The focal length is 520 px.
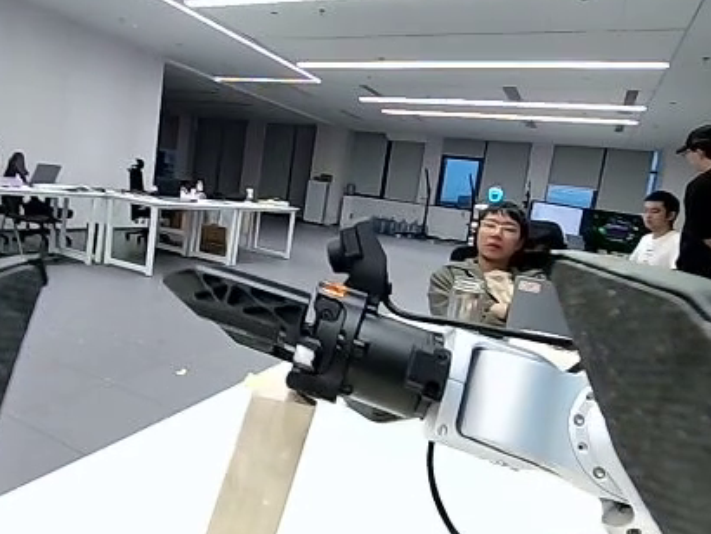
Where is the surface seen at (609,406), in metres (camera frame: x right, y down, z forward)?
(0.037, 0.020, 0.079)

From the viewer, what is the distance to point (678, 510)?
0.065 metres

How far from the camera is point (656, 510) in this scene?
0.227 feet

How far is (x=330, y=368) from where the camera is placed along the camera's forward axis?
26.5 cm

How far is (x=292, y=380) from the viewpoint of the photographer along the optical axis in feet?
0.887

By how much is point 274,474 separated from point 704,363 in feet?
0.931

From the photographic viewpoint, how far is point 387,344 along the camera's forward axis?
0.876 ft

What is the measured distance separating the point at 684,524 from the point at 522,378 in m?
0.199

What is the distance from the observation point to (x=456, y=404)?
25.6 cm

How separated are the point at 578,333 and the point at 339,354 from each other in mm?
187

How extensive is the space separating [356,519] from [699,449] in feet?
1.944

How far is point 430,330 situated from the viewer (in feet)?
0.913

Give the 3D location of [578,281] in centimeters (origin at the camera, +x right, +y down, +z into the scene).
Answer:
(3.5, 0.2, 8.4)

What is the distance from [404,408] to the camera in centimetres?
26.3

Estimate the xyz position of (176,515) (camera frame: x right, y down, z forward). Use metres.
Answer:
(-0.187, 0.258, 0.543)

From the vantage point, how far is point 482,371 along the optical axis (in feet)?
0.853
